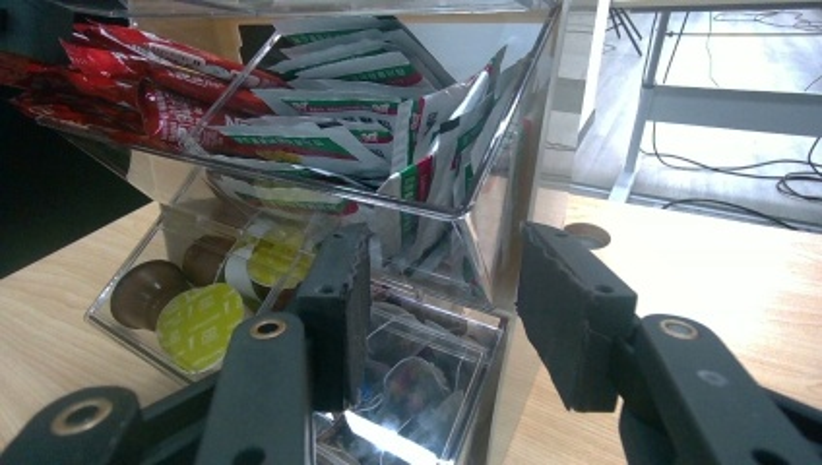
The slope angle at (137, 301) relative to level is 44 deg.
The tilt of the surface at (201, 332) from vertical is 60 deg.
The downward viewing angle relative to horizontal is 34 deg.
